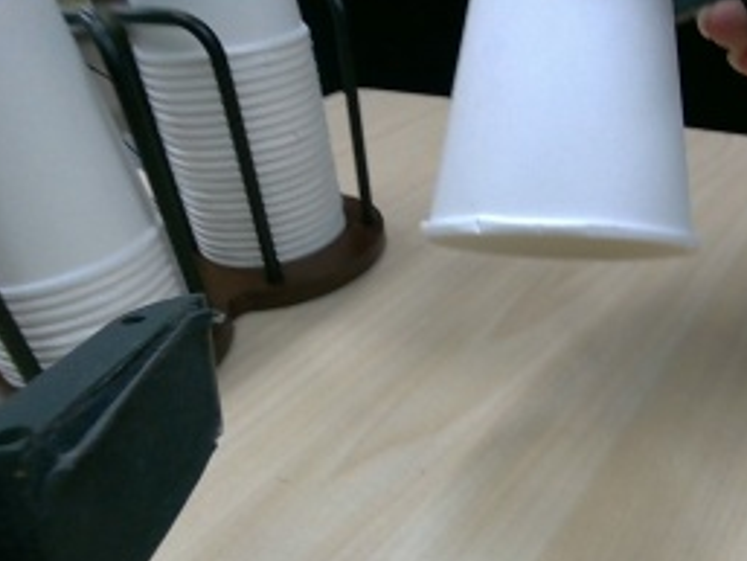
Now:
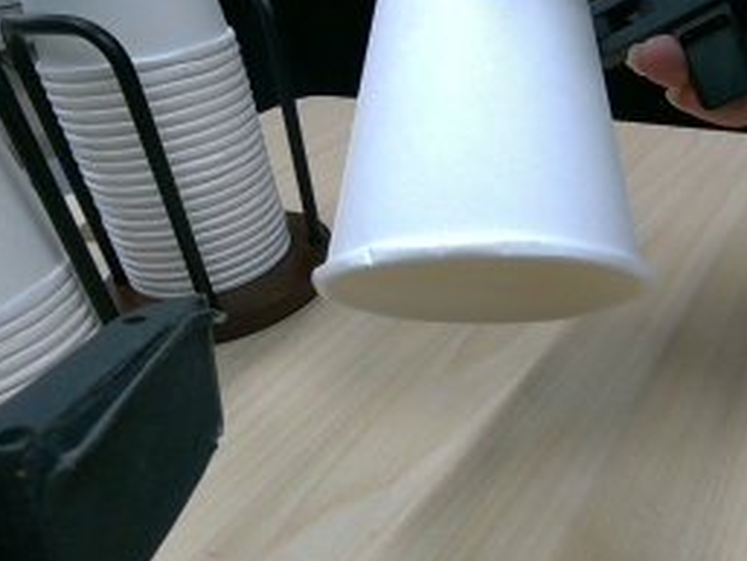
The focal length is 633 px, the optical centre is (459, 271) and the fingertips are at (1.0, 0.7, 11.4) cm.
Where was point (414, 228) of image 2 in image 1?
[513, 204]
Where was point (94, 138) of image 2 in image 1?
[183, 118]
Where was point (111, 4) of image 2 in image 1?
out of view
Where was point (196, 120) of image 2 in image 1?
[272, 105]
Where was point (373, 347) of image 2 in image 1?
[421, 317]
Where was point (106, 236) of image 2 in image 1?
[182, 208]
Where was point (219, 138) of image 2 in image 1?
[291, 122]
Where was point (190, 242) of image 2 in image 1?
[262, 215]
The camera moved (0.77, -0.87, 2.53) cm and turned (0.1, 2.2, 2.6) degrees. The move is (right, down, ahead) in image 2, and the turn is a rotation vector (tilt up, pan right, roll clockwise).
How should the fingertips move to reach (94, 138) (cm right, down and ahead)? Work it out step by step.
Same point in image 1: (183, 118)
Lens distortion: small
With the camera's turn undone = (183, 118) rotated by (-0.1, -2.2, -2.6) degrees = (147, 130)
Parallax in x = 147 - 94 = 53 px
Pixels from centre = 147 - 459 = -312 px
Depth = (focal length × move right - pixels from centre × move ahead) / parallax = (633 × 0.77 - (-312) × 2.53) / 53 = (487.41 - (-789.36)) / 53 = 1276.77 / 53 = 24.1 cm
Right of the camera ≈ -14.0 cm
Down from the camera ≈ -5.2 cm
Offset = (right, down, depth) - fingertips = (-14.0, -5.2, 24.1) - (1.0, 0.7, 11.4) = (-15.0, -5.9, 12.7) cm
If I closed now, would that point be between the fingertips? no
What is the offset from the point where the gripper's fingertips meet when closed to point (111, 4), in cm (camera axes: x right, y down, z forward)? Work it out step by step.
Same point in image 1: out of view, so can't triangulate
Estimated depth ≈ 21.6 cm
Right of the camera ≈ -12.0 cm
Down from the camera ≈ -9.2 cm
Offset = (right, down, depth) - fingertips = (-12.0, -9.2, 21.6) - (1.0, 0.7, 11.4) = (-13.0, -9.9, 10.2) cm
If I closed now, would that point be between the fingertips? no
